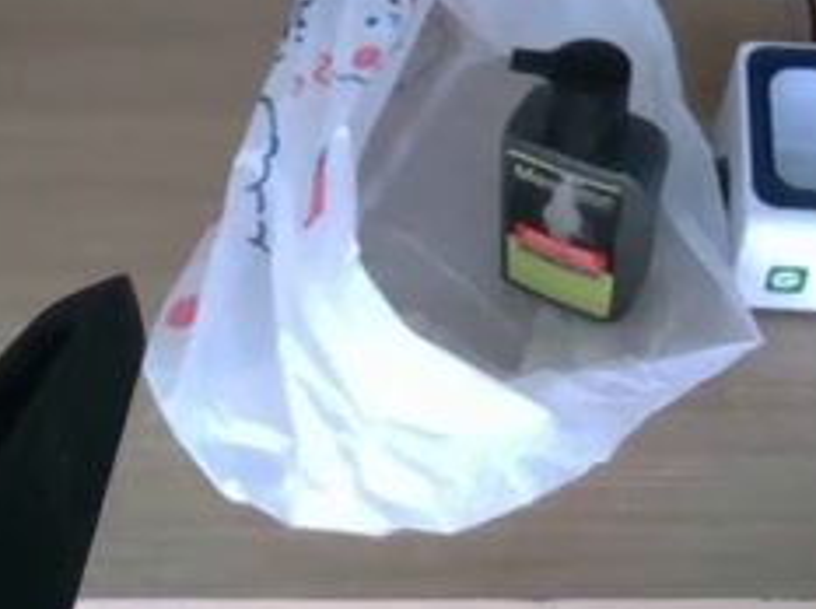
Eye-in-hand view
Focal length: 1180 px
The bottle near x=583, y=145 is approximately 7 centimeters in width.
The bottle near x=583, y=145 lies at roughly 45 centimeters from the camera.
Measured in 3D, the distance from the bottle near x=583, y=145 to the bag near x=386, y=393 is 13 centimeters.
